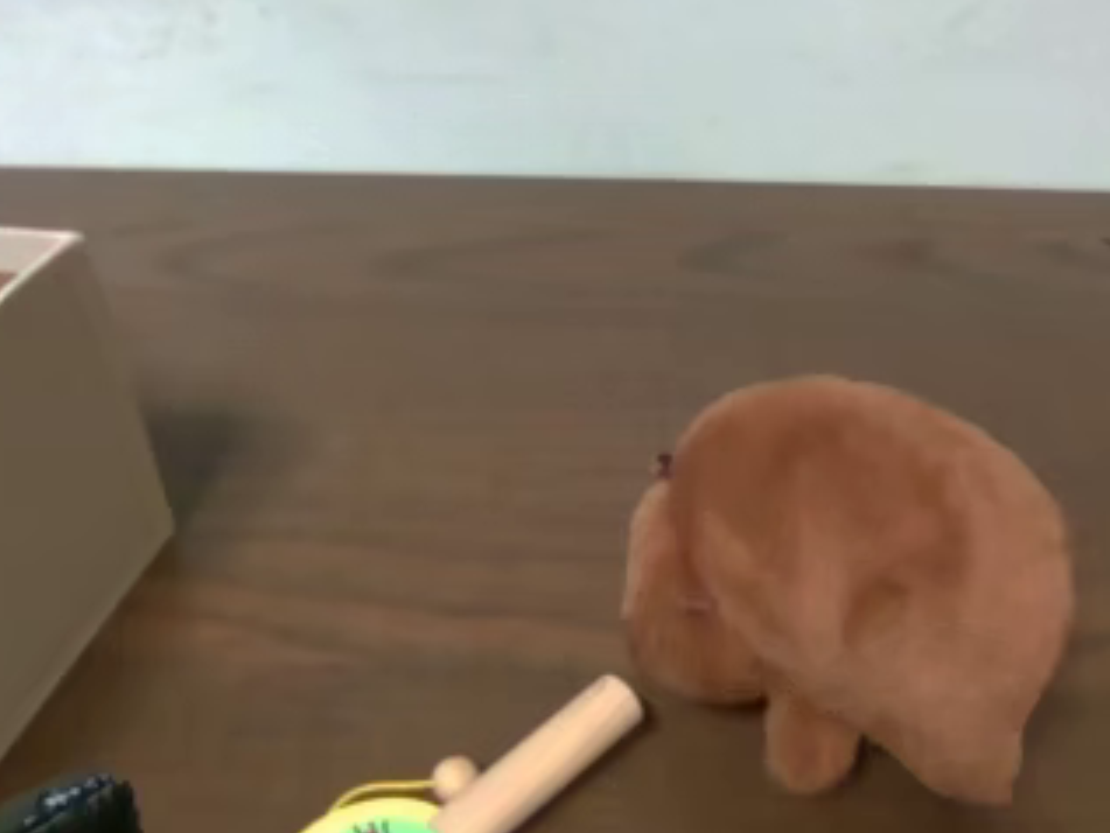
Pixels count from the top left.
Prompt: Stitching this image onto the left end of a panorama, would the plush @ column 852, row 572 sit nearer the stitch line than the far edge?
Response: yes

Prompt: Of two statements, 'the plush is left of the centre' and 'the plush is right of the centre', which is true, the second or the first?
Response: the second

